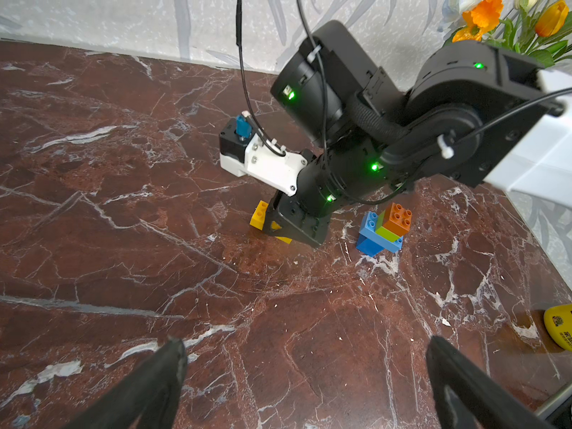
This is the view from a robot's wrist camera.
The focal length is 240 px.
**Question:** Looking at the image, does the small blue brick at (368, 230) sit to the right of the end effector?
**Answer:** yes

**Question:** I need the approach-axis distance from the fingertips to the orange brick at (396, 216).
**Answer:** approximately 233 mm

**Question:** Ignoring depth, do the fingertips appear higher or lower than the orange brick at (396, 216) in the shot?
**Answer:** lower

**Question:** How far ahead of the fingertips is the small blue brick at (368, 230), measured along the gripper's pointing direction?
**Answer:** approximately 249 mm

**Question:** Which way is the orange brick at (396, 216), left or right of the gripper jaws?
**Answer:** right

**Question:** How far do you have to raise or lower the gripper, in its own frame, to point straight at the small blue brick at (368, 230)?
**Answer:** down: 97 mm

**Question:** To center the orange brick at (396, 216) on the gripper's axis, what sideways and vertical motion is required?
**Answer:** right: 126 mm, down: 67 mm

